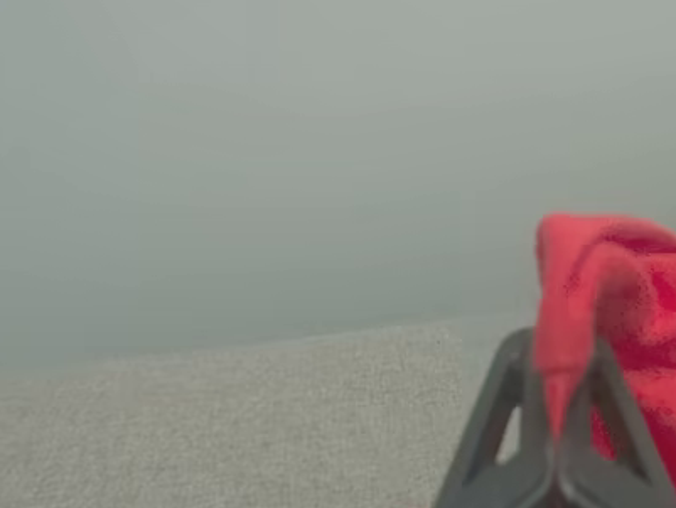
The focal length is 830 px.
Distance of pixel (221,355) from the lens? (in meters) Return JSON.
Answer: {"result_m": 0.377}
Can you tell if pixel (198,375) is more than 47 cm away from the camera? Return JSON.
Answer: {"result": false}
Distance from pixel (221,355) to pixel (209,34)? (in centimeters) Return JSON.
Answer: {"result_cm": 26.9}
